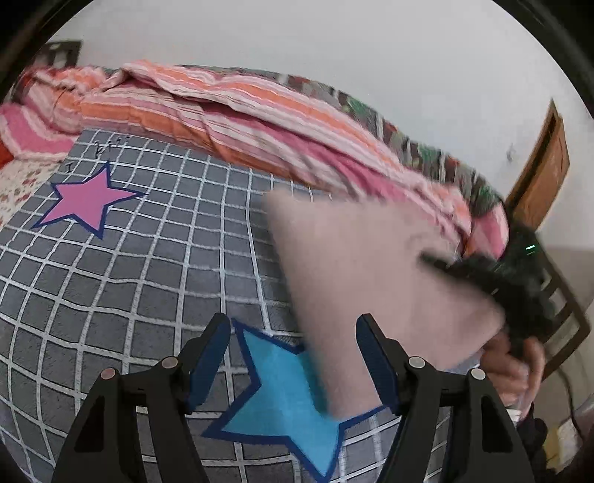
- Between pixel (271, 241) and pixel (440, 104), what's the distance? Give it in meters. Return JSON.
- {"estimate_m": 0.780}
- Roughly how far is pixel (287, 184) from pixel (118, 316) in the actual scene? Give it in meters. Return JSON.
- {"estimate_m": 0.364}
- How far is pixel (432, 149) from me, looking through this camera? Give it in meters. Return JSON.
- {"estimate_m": 0.598}
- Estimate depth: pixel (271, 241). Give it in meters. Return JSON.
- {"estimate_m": 0.335}
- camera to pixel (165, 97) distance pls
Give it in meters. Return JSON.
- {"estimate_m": 0.315}
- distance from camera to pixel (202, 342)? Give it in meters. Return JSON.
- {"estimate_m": 0.085}
